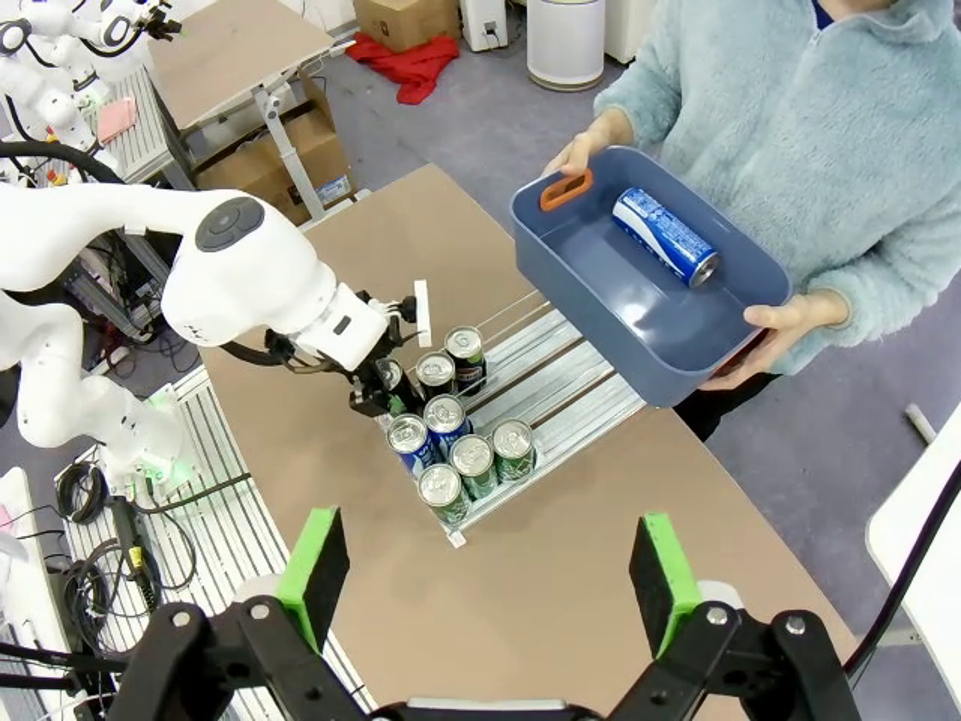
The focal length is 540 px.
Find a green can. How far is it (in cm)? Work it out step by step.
Position in the image: (472, 454)
Opposite edges: (461, 475), (492, 455)
Span in the image = sqrt((492 - 461)**2 + (475 - 455)**2) = 37 px
Real span ~ 4.5 cm
Distance from the camera = focal length * real span / span in the image = 540 * 4.5 / 37 = 65.7 cm
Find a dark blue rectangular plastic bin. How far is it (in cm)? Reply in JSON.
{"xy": [665, 334], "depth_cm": 59.6}
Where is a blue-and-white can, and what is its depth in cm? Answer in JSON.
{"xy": [688, 256], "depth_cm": 58.5}
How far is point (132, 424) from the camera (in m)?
0.846
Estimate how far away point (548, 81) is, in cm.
240.4
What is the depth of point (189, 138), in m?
2.194
